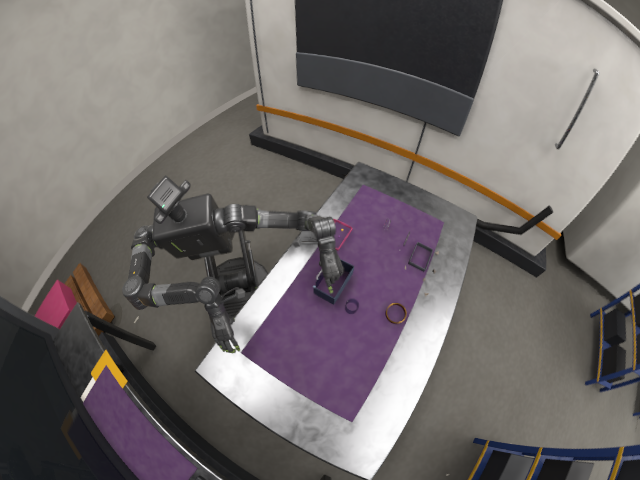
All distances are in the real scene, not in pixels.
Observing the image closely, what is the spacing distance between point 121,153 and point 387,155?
3.50 meters

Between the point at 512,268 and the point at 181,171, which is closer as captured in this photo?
the point at 512,268

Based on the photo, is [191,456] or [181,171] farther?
[181,171]

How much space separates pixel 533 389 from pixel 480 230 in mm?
1631

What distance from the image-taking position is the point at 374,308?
1002 millimetres

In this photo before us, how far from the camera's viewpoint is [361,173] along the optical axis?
1.48m

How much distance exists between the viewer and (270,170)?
2.71 m

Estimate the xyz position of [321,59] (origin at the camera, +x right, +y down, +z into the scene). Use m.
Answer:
(0.012, -1.480, 1.654)

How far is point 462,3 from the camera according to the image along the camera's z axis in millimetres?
813

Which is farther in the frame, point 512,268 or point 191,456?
point 512,268

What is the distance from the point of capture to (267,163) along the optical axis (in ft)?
9.12

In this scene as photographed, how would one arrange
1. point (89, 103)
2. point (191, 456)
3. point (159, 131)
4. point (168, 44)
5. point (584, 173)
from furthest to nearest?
1. point (159, 131)
2. point (168, 44)
3. point (89, 103)
4. point (584, 173)
5. point (191, 456)

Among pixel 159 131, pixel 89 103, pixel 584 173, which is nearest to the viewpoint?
pixel 584 173

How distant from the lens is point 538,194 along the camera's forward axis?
4.729 feet

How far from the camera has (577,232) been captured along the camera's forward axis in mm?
1710

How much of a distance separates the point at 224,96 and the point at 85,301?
12.778 feet

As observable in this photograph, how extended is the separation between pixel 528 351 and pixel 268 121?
3.61 metres

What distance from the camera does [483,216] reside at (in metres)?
1.96

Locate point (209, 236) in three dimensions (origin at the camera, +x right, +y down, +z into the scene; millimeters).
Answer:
(-458, -15, 956)

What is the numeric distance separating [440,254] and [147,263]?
1345 millimetres

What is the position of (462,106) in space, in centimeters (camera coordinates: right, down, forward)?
(100.5, -94.2, 136.5)

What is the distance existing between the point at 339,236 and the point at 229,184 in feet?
6.17

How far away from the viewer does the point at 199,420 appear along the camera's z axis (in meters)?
1.31
